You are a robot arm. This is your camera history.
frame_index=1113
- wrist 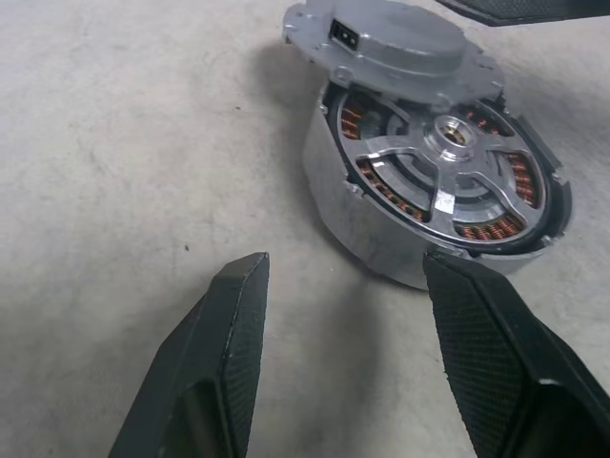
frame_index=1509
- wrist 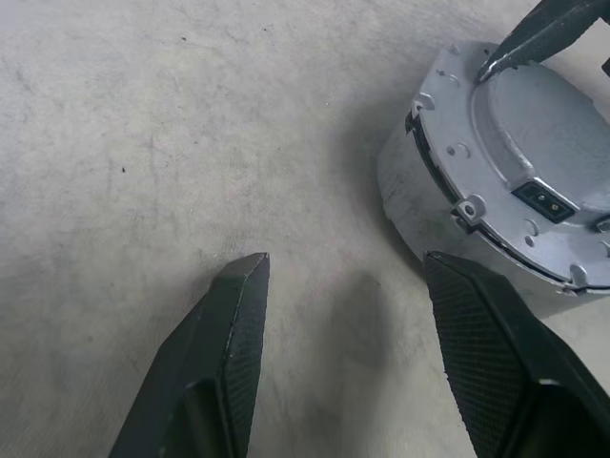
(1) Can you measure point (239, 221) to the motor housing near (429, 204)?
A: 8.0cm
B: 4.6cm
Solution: B: 4.6cm
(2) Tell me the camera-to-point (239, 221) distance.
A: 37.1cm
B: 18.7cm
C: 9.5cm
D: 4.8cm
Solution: C: 9.5cm
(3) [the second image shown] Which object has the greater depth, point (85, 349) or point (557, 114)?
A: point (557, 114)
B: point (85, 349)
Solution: A: point (557, 114)
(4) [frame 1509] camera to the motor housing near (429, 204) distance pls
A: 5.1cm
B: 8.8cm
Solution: B: 8.8cm
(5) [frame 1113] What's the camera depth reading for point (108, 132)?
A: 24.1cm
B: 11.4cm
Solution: B: 11.4cm
